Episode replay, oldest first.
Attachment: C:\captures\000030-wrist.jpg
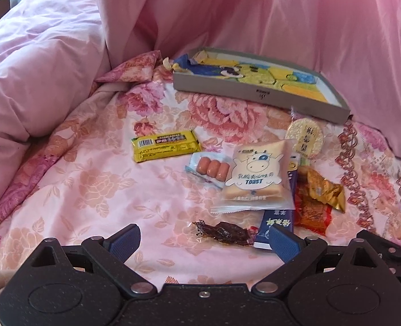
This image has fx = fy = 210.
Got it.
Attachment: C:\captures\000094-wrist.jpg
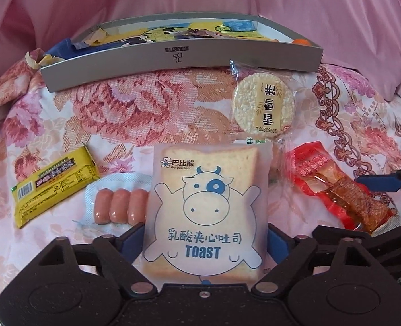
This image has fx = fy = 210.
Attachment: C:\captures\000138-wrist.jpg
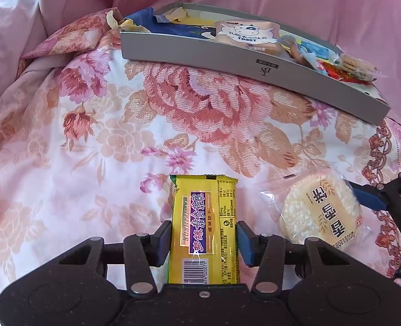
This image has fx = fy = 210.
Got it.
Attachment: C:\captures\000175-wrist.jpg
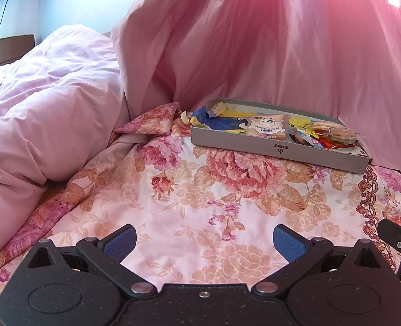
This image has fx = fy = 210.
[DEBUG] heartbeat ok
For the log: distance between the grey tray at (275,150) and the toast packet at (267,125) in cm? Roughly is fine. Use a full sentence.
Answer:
As the crow flies, the grey tray at (275,150) to the toast packet at (267,125) is 8 centimetres.
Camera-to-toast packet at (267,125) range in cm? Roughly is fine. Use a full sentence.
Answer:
The image puts the toast packet at (267,125) at a depth of 41 centimetres.
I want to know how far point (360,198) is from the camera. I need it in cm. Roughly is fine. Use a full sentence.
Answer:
As far as I can tell, point (360,198) is 32 centimetres from the camera.
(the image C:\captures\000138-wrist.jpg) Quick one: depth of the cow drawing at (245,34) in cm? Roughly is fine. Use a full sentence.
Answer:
The distance between the lens and the cow drawing at (245,34) is 23 centimetres.
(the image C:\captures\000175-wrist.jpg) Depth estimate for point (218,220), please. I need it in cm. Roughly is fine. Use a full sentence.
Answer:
The depth of point (218,220) is 32 centimetres.
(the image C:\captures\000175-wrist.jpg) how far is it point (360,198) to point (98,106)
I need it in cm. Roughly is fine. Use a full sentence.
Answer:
A string stretched from point (360,198) to point (98,106) would measure 54 centimetres.
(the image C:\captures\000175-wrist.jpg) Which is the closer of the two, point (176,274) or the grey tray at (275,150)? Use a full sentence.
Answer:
Measured from the camera, the closer of point (176,274) and the grey tray at (275,150) is point (176,274).
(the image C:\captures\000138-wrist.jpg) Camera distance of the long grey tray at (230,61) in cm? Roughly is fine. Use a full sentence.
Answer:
From the lens, the long grey tray at (230,61) is about 21 centimetres away.
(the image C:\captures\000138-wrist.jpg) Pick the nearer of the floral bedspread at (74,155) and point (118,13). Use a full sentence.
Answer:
For the floral bedspread at (74,155) versus point (118,13), closer to the camera is the floral bedspread at (74,155).
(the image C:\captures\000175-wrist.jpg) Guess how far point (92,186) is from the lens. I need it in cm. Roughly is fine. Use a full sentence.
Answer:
The z-distance from the camera to point (92,186) is 36 centimetres.
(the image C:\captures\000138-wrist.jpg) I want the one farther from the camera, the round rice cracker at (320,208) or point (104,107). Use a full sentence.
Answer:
Between the round rice cracker at (320,208) and point (104,107), the object deeper in the scene is point (104,107).
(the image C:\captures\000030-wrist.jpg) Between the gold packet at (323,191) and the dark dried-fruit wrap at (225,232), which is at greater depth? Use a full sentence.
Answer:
Depth comparison of the gold packet at (323,191) and the dark dried-fruit wrap at (225,232): the farther is the gold packet.
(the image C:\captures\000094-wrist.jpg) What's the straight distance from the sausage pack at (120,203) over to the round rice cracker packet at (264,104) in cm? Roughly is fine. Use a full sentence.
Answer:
The actual distance between the sausage pack at (120,203) and the round rice cracker packet at (264,104) is close to 17 centimetres.
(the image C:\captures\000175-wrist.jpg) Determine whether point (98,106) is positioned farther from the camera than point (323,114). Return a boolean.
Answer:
false
